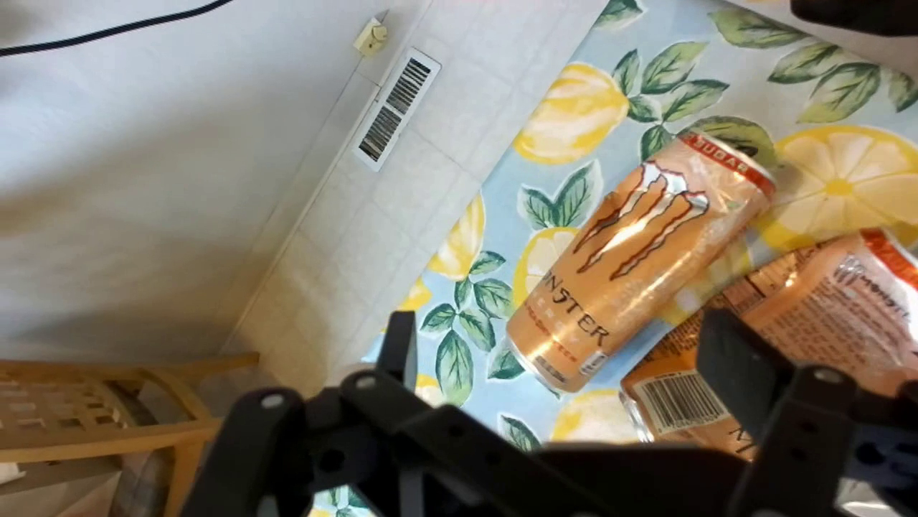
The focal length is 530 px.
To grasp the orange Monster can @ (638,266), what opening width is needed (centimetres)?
5.6 cm
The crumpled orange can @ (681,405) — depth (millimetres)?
248 mm
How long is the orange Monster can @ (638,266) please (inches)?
5.8 in
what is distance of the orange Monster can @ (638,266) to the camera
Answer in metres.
0.255 m
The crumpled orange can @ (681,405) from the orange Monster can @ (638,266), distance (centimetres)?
6.8 cm
